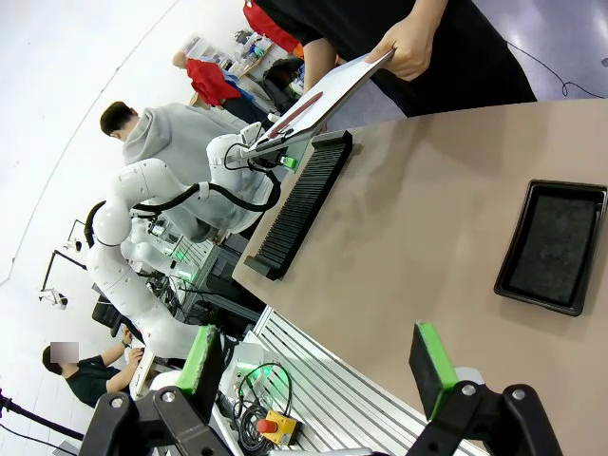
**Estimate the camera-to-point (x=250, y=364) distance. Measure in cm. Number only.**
101.0

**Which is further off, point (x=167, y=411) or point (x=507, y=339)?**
point (x=507, y=339)

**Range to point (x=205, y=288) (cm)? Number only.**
199.0

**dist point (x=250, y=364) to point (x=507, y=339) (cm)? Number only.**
80.2

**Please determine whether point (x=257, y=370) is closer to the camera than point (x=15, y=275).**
yes

